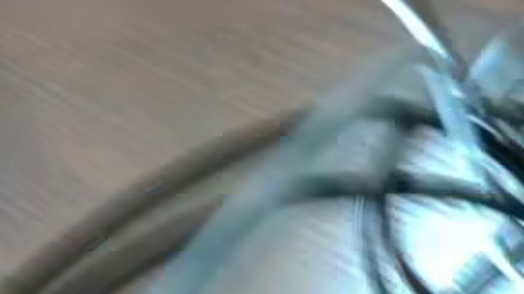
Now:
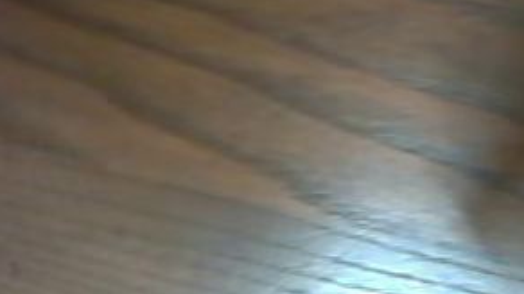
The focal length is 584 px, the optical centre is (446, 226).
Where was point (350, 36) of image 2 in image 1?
out of view
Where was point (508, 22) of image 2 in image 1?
out of view
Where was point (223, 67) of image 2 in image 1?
out of view
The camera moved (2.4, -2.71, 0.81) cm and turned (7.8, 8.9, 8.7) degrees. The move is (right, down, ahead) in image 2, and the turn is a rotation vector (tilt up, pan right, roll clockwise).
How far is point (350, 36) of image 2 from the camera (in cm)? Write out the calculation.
In image 1: out of view, so can't triangulate
Depth ≈ 12.7 cm
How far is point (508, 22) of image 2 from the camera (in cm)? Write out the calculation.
In image 1: out of view, so can't triangulate
Depth ≈ 11.9 cm
